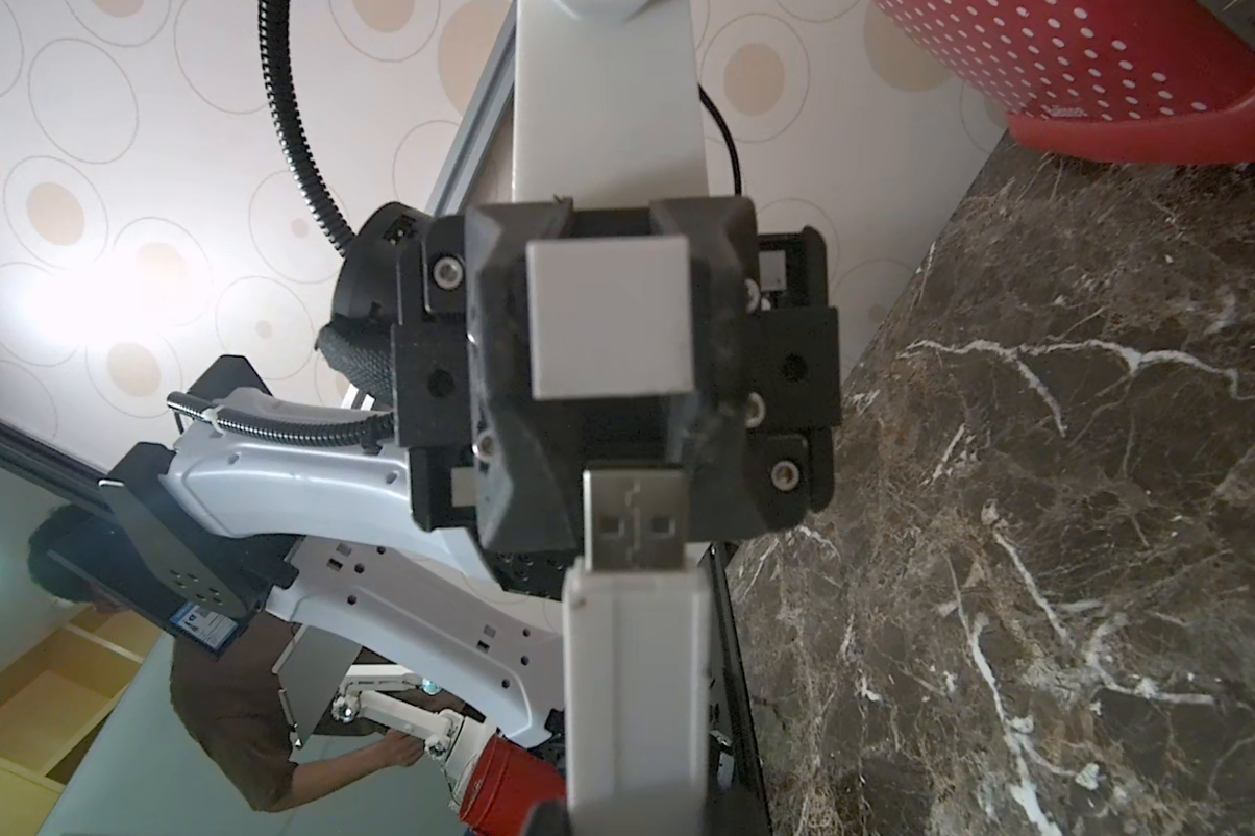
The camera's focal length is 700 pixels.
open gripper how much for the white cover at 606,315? 1.8 centimetres
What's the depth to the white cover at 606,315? 7.8 centimetres
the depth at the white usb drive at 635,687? 8.6 centimetres
